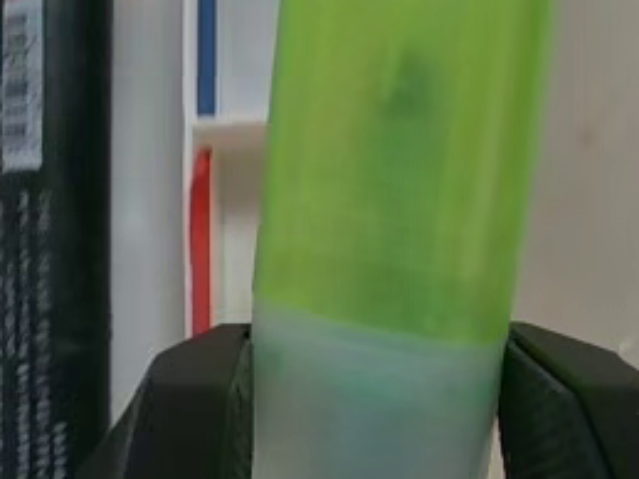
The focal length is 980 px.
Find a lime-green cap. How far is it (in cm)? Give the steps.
Location: (405, 70)
Edge pixels: (270, 132), (533, 159)
Span in the image = √((533 − 270)² + (159 − 132)²) = 264 px
Real span ≈ 2.5 cm
Depth = focal length × real span / span in the image = 980 × 2.5 / 264 = 9.3 cm
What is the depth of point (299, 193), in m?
0.094
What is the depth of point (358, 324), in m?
0.092
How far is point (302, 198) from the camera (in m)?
0.094
